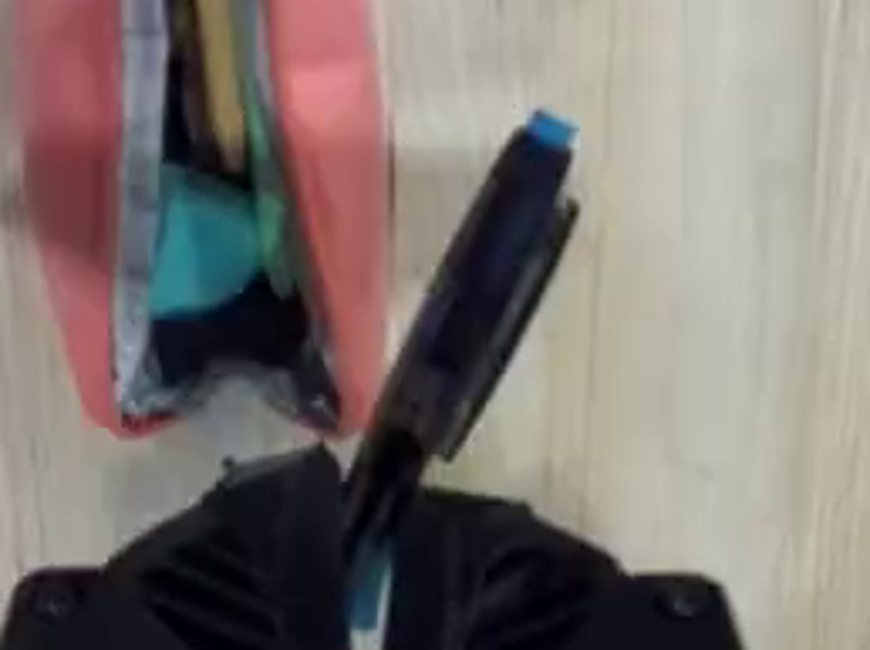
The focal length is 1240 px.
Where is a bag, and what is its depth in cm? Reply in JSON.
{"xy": [204, 183], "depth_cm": 33.4}
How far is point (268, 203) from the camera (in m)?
0.330
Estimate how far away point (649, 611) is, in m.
0.152
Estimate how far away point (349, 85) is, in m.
0.286
